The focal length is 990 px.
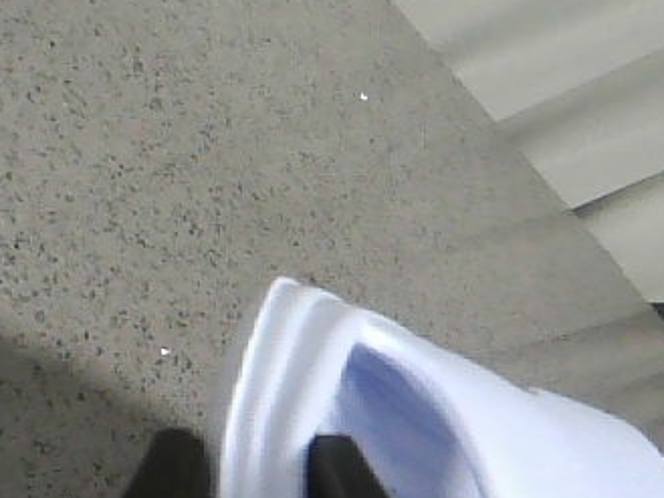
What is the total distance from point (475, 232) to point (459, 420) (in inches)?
18.93

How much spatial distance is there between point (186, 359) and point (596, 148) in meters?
0.482

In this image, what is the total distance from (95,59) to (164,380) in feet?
0.384

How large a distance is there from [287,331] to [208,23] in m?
0.325

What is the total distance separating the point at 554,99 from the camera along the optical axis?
2.297 ft

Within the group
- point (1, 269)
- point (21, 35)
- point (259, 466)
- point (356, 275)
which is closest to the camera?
point (259, 466)

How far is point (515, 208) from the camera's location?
2.260 ft

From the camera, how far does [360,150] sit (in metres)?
0.510

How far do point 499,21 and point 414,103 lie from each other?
10.3cm

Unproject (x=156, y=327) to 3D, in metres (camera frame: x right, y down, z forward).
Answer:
(-0.059, 0.027, 0.333)

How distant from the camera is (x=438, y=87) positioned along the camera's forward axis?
2.091ft

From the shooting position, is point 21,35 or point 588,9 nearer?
point 21,35

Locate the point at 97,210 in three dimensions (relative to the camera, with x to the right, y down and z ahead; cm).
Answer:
(-7.8, -1.3, 32.5)

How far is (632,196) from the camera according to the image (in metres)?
0.833

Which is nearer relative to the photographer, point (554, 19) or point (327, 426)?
point (327, 426)

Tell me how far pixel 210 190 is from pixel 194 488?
0.963 feet

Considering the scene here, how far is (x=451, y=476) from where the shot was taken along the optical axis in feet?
0.462

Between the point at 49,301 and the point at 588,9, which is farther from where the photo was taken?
the point at 588,9

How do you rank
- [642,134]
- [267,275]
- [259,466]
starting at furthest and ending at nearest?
[642,134] → [267,275] → [259,466]

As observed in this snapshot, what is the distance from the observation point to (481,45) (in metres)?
0.660

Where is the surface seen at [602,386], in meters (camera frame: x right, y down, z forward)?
(0.191, 0.097, 0.729)

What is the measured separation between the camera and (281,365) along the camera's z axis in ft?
0.371

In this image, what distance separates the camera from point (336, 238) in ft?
1.510
